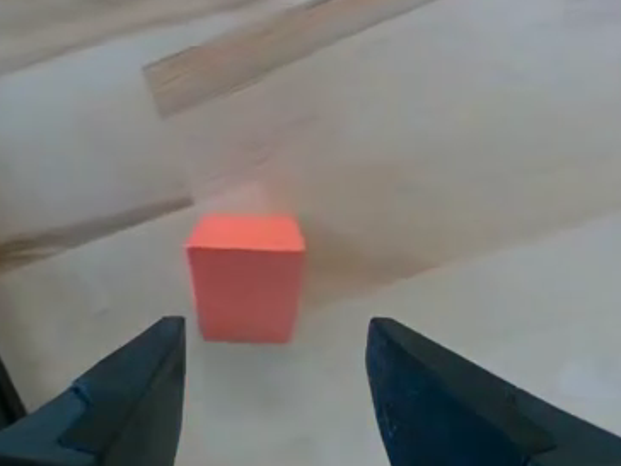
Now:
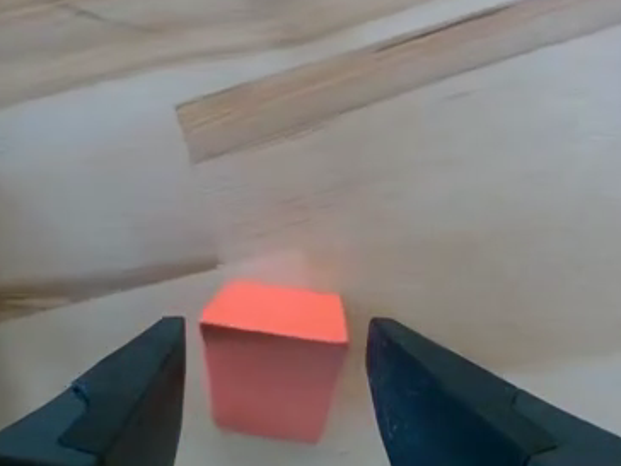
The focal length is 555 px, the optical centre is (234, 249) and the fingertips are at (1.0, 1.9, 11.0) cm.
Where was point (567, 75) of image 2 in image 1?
[467, 19]
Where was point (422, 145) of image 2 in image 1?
[354, 86]
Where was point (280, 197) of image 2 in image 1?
[239, 140]
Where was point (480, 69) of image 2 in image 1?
[397, 17]
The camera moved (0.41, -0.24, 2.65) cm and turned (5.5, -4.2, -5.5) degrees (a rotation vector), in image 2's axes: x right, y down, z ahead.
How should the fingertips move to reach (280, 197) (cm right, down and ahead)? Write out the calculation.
Same point in image 1: (239, 140)
Lens distortion: small
Corrected for the turn = (239, 140) rotated by (-5.5, 4.2, 5.5) degrees = (287, 197)
Parallax in x = 287 - 280 = 7 px, too small to triangulate
Depth by eye ~ 14.2 cm
Right of the camera = (x - centre x) * depth / focal length = (280 - 234) * 14.2 / 555 = 1.2 cm
Down from the camera = (y - centre y) * depth / focal length = (197 - 249) * 14.2 / 555 = -1.3 cm
Offset = (right, down, depth) - fingertips = (1.2, -1.3, 14.2) - (1.0, 1.9, 11.0) = (0.2, -3.2, 3.2) cm
Between the fingers? no
